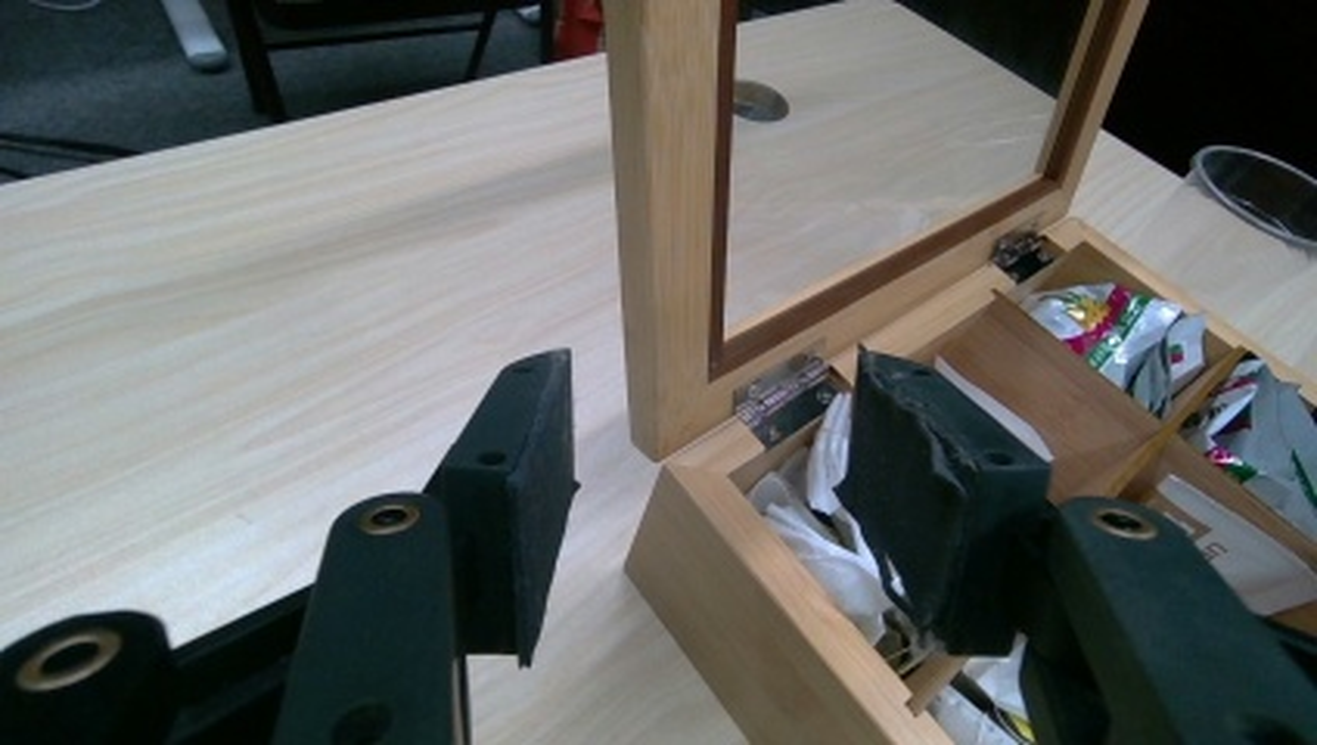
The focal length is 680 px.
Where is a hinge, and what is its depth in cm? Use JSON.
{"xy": [787, 395], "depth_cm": 19.9}
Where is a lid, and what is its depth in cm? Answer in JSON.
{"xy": [684, 364], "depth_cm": 16.7}
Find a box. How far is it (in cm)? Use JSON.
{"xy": [917, 302], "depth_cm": 23.3}
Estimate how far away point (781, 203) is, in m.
0.179
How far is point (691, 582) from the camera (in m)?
0.193
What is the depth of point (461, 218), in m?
0.325
